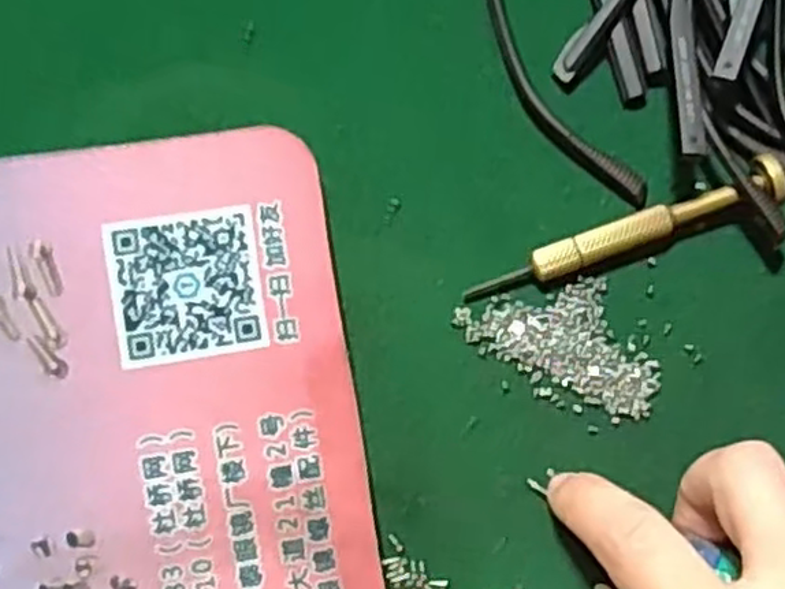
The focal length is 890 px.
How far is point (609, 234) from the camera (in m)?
0.244
